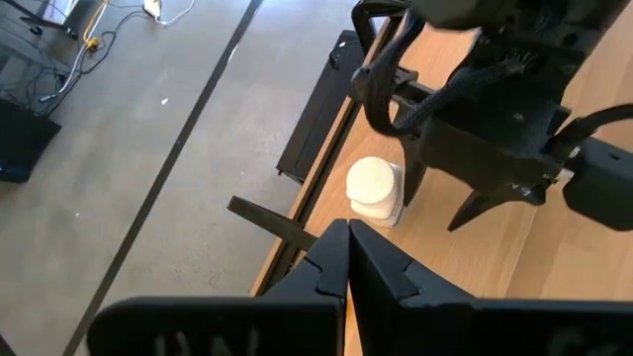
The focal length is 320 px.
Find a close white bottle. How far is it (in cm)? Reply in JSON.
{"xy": [374, 176], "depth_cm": 25.8}
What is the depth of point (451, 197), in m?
0.308
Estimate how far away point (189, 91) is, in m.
1.726
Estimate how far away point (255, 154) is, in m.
1.434
